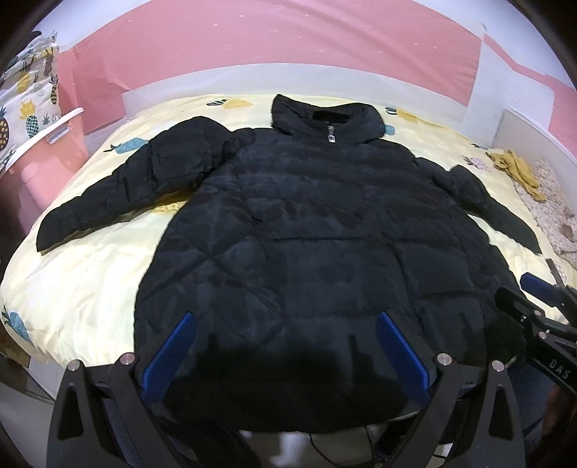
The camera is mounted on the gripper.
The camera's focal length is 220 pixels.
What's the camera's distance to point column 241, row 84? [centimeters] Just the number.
72
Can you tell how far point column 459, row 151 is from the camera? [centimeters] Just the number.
66
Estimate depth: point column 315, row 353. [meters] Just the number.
0.16
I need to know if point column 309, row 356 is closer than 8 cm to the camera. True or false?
False.
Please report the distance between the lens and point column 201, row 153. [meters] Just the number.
0.31
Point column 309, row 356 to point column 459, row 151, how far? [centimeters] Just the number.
101
